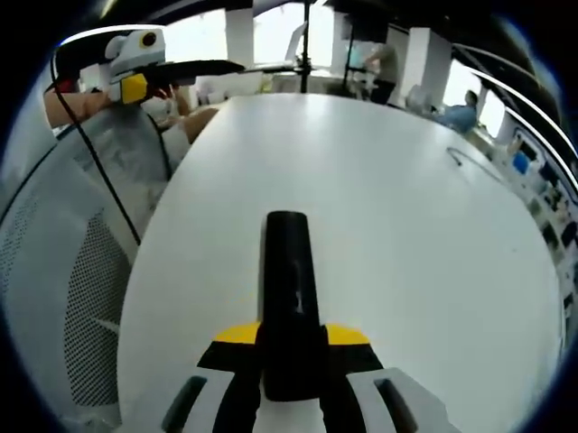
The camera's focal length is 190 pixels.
> Would you say the point at (206, 181) is behind the point at (367, 84), depth-wise, from the camera's view? Reply YES or NO.
NO
> Which has the larger depth value, the point at (262, 70) or the point at (200, 136)?
point at (262, 70)
> Is the point at (208, 288) or is the point at (264, 173) the farther one from the camera?
point at (264, 173)
> Please report the distance between the lens and the point at (166, 308). [centimetres] Leave out the unit.
12.3
> Using depth, how far is the point at (367, 84) from the point at (264, 173)? [centimetres] Leave out the unit.
216.3
> Next, the distance between the point at (206, 181) and the point at (262, 70). [centimetres] Leave out the unit.
75.9
